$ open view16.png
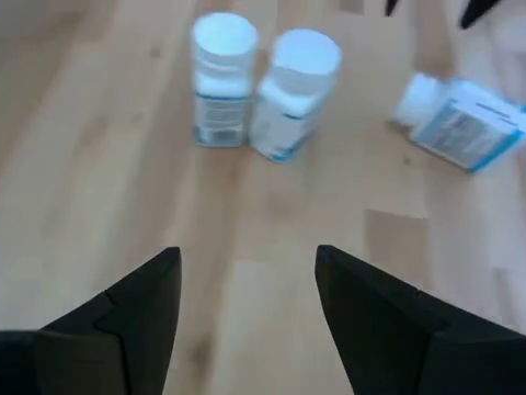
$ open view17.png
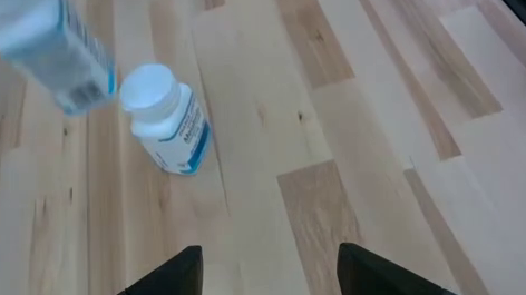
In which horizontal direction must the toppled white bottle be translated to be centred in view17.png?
Right
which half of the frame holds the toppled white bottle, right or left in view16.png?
Right
